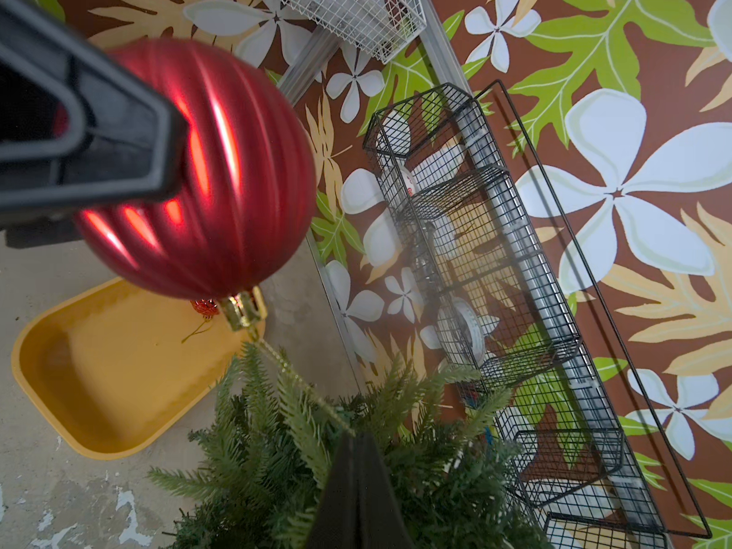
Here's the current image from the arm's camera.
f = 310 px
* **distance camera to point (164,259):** 2.4 in
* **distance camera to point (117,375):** 14.4 in
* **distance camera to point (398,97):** 21.4 in
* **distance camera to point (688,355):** 14.3 in
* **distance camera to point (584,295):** 16.4 in
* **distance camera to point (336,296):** 27.8 in
